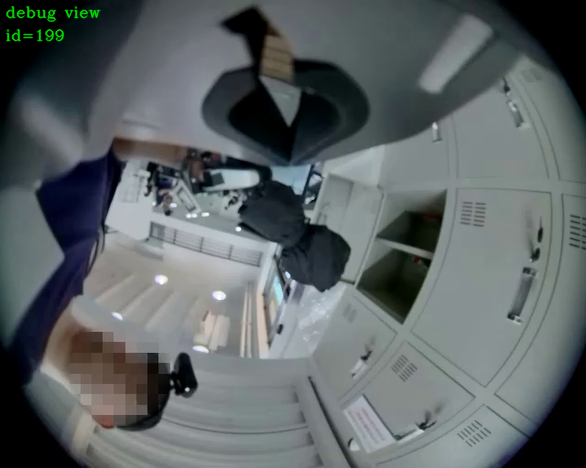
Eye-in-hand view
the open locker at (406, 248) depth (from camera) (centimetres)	39.8
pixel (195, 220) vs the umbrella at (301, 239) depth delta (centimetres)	486.2
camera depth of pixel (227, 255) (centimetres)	551.9
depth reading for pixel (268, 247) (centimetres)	566.3
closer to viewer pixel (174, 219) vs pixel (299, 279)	pixel (299, 279)
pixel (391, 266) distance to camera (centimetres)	62.5
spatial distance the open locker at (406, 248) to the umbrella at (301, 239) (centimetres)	42.7
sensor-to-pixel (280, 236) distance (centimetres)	21.4
